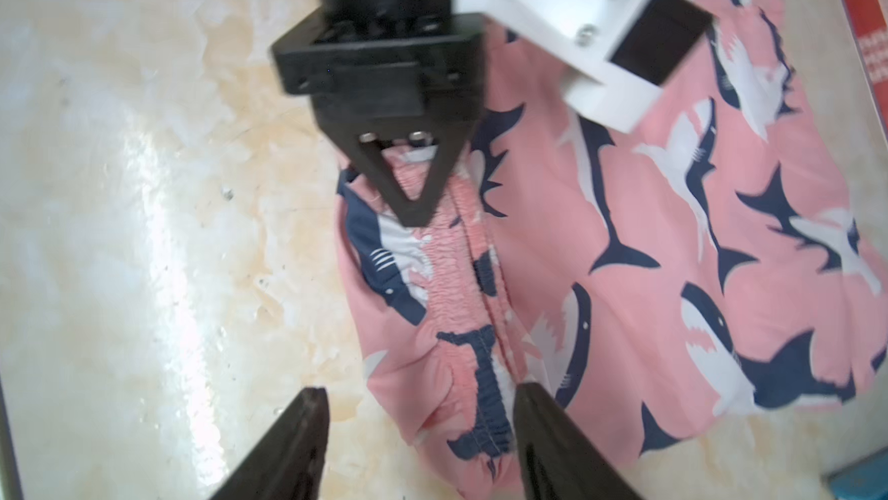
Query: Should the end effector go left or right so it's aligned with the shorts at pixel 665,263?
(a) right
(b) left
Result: a
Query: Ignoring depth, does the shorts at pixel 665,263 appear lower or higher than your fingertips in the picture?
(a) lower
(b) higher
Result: b
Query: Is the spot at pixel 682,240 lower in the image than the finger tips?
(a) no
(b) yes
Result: a
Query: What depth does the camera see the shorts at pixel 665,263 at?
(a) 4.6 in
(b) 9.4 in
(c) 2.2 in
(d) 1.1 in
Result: b
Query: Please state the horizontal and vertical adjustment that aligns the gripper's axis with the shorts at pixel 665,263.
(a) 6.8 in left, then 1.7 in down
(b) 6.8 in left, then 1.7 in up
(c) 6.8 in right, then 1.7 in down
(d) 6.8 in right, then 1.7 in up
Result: c
